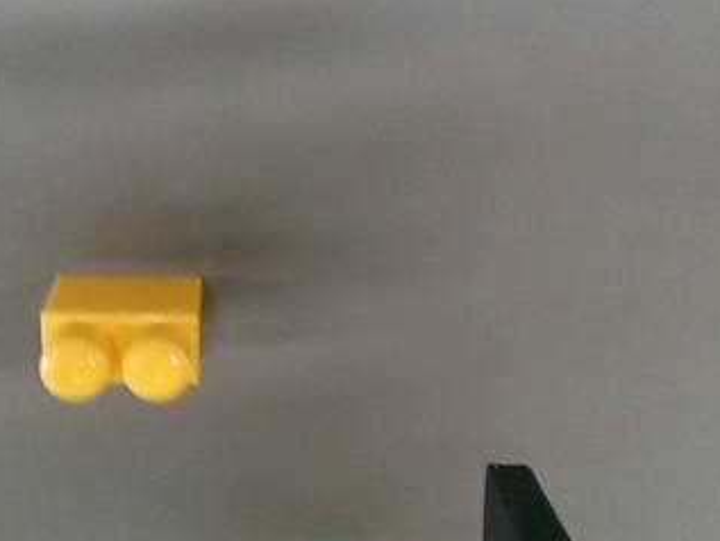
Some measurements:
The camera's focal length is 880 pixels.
If the camera swivels sideways, in which direction, left or right, is the yellow block seen at column 121, row 337 lost before it is ever centred? Right
If the photo were flipped horizontally, which side would the yellow block seen at column 121, row 337 be on, right or left? Right
